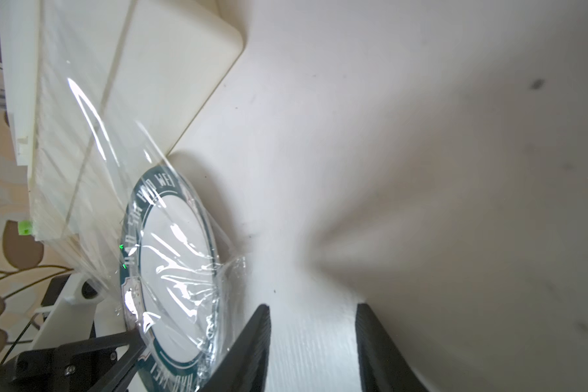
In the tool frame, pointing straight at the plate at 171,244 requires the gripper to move down.
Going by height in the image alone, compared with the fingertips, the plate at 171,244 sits higher.
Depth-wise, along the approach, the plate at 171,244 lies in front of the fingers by 8.3 cm.
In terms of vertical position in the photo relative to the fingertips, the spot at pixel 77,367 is further down.
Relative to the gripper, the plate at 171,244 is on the left.
